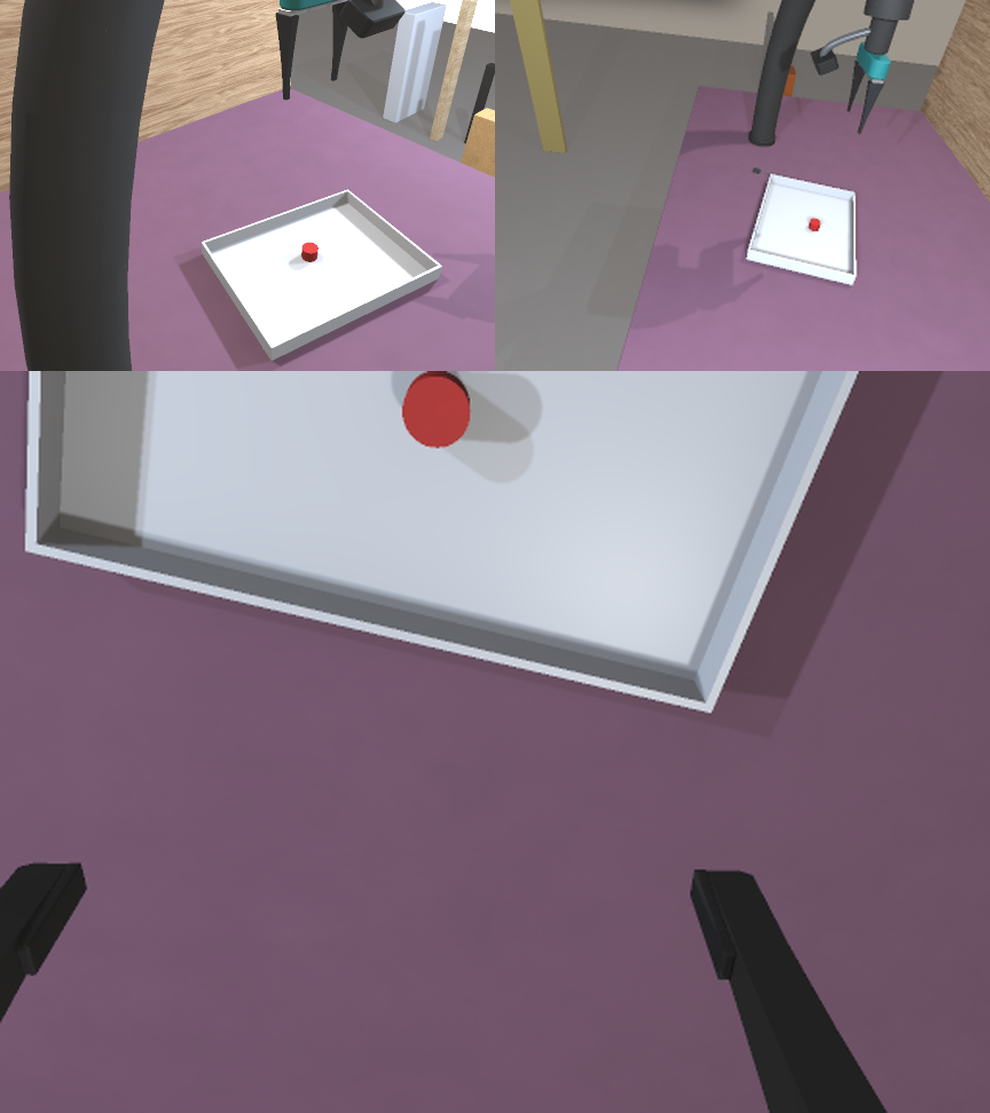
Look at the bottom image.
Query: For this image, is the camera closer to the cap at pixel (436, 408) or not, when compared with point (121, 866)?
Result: yes
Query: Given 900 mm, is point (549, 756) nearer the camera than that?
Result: yes
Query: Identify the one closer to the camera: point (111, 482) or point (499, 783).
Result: point (111, 482)
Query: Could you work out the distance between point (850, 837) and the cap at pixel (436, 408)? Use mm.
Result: roughly 316 mm
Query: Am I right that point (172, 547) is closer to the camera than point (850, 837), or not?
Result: yes
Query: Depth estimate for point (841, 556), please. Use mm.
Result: roughly 418 mm
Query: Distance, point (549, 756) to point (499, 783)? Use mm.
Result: roughly 30 mm
